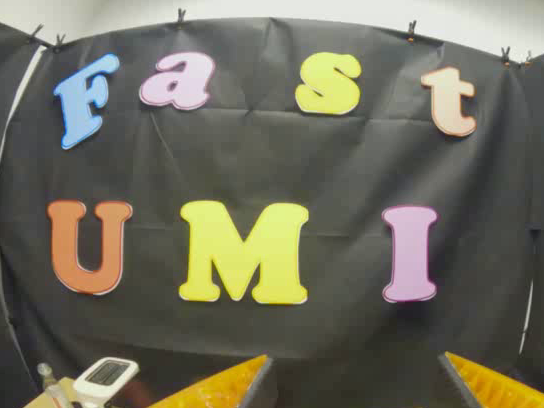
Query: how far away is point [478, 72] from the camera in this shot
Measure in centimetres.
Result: 85 cm
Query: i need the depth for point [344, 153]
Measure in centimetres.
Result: 88 cm
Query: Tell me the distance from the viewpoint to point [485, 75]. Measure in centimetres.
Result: 85 cm
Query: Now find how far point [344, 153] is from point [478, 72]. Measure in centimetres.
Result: 60 cm
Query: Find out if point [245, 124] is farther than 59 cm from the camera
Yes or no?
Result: yes
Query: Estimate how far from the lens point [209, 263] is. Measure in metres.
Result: 0.86 m
